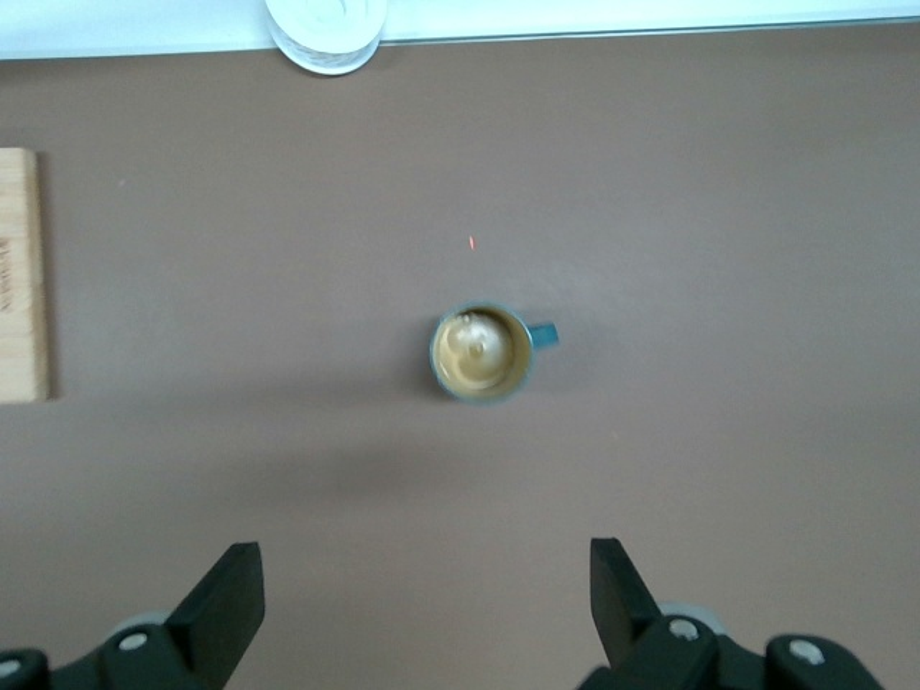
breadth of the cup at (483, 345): 9.3 cm
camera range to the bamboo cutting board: 52.0 cm
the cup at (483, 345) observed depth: 53.4 cm
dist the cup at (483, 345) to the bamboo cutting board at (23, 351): 43.5 cm
